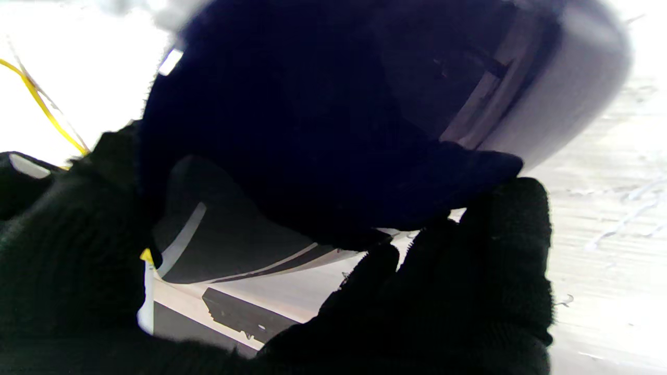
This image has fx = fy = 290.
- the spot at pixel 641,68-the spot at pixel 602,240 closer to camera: spot at pixel 641,68
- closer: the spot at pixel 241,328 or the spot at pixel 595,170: spot at pixel 595,170
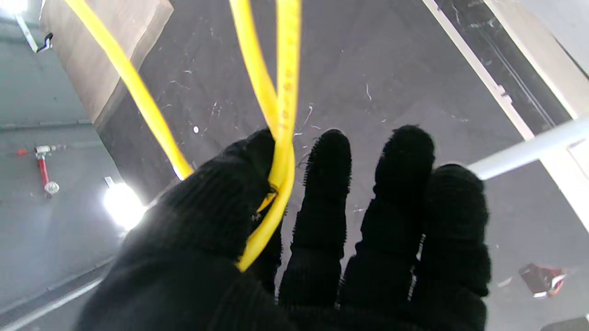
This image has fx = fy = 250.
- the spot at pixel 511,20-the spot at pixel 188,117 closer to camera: spot at pixel 511,20
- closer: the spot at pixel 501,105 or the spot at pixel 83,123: spot at pixel 501,105
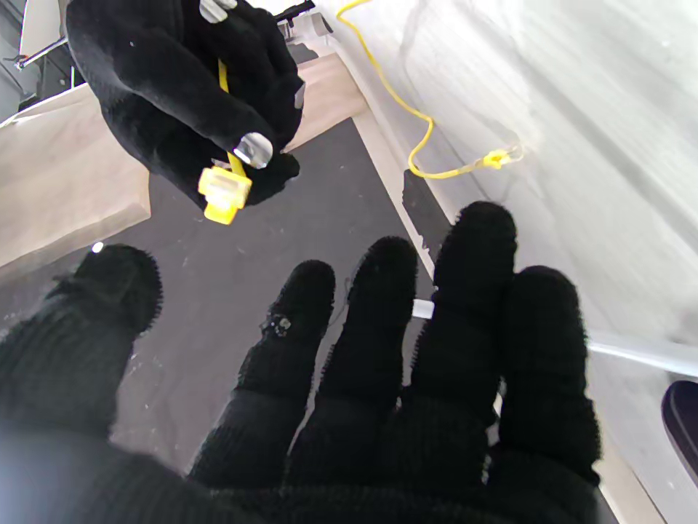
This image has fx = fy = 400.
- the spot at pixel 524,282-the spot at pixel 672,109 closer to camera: spot at pixel 524,282
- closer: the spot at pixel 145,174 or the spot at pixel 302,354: spot at pixel 302,354
